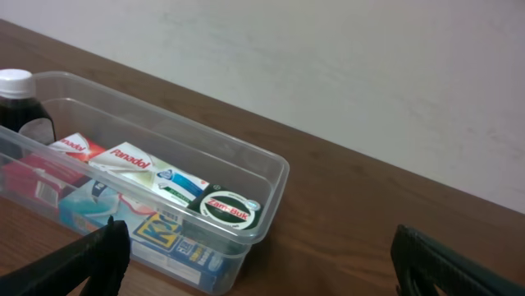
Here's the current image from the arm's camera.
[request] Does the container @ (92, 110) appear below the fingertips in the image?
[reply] No.
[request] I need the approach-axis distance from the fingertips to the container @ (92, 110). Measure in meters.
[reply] Around 0.265 meters.
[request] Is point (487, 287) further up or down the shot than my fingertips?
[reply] Down.
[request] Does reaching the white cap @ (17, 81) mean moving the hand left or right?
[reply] Left.
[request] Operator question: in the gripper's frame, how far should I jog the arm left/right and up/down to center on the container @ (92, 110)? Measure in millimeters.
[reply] Left by 224 millimeters, down by 30 millimeters.
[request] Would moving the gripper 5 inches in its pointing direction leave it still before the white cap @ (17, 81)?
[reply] Yes.
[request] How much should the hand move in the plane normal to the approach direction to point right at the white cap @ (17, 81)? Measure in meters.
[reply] Left by 0.246 meters, up by 0.020 meters.
